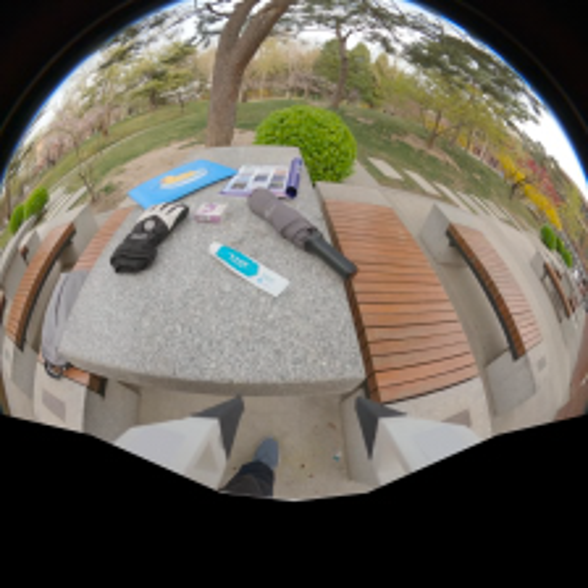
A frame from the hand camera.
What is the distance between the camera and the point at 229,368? 30.2 centimeters
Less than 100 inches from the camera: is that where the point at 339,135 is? Yes
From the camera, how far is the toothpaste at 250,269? 40.8 centimeters
